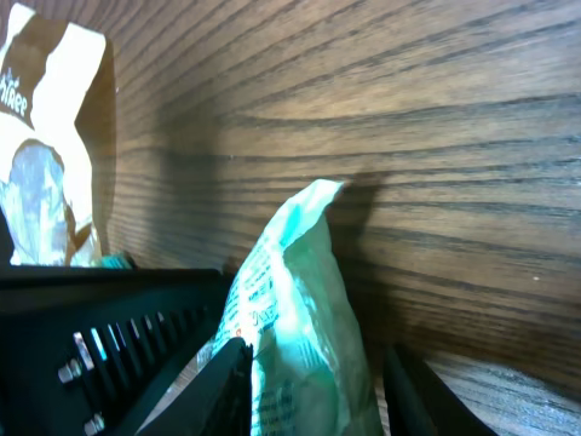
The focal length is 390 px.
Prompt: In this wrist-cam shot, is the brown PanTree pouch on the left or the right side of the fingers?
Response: left

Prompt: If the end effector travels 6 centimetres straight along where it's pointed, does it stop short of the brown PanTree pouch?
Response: yes

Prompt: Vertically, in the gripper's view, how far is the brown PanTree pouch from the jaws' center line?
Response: up: 5.8 centimetres

